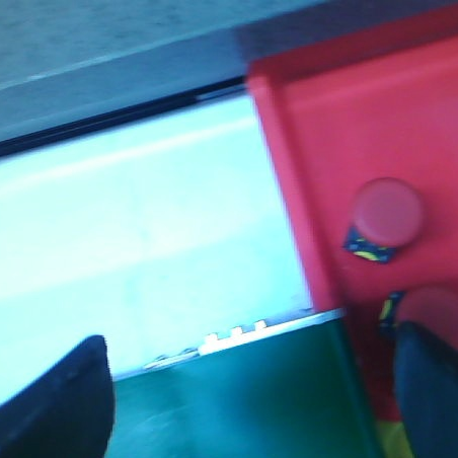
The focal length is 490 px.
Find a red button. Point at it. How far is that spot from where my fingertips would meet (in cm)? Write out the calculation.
Where the fingertips would meet: pixel (256, 367), depth ≈ 11.7 cm
Red button: pixel (388, 210), depth ≈ 25.7 cm
Ahead = object depth − fingertip depth = 25.7 − 11.7 = 14.0 cm
Right of the fingertips ≈ 6.9 cm
Down from the fingertips ≈ -4.3 cm
Total distance = √(ahead² + right² + down²) = √(14.0² + 6.9² + (-4.3)²) = 16.2 cm
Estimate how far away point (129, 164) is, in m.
0.360
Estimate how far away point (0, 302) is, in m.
0.350
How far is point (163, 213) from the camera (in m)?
0.351
